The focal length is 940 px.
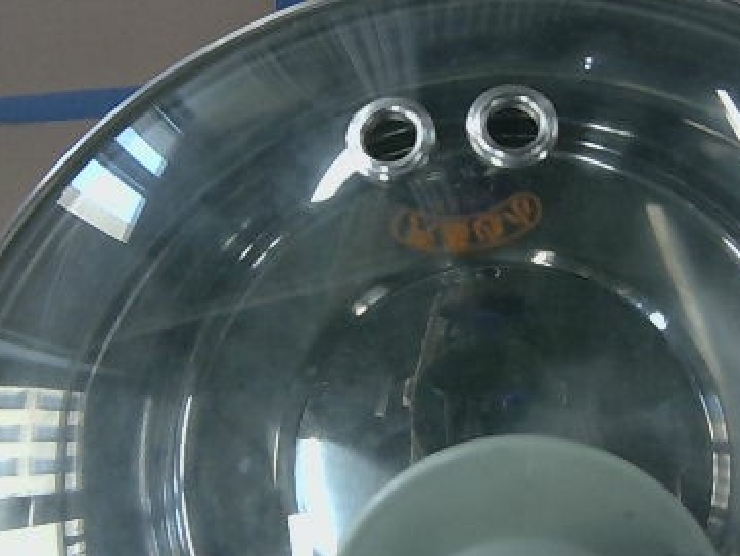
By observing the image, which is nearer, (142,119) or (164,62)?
(142,119)

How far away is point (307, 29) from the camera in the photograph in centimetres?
20.3

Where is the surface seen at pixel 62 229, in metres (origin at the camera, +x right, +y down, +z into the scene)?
(-0.065, -0.010, 0.208)

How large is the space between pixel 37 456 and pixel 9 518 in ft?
0.046

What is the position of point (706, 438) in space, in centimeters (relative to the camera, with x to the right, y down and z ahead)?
(8.7, 4.2, 23.9)

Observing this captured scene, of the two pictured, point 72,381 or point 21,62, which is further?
point 21,62

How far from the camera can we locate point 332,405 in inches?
9.77

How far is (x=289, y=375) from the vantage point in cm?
24.8

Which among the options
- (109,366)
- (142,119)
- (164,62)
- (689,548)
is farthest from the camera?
(164,62)

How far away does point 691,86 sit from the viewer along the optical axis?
202 mm

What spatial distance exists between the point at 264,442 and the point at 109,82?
0.491 ft

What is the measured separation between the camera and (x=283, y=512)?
9.71 inches

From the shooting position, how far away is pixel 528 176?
231mm

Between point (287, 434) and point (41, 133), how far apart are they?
0.153 meters

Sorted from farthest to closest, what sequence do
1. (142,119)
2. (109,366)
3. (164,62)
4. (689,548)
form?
(164,62) > (109,366) > (142,119) > (689,548)

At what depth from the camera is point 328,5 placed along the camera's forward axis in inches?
7.85

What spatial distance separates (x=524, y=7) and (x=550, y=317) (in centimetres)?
8.2

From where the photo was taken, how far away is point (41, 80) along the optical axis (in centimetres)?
33.2

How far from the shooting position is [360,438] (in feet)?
0.811

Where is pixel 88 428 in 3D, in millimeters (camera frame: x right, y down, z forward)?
(-65, 35, 227)

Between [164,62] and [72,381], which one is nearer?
[72,381]

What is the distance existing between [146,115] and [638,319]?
5.11 inches

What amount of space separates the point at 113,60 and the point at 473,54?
6.48 inches
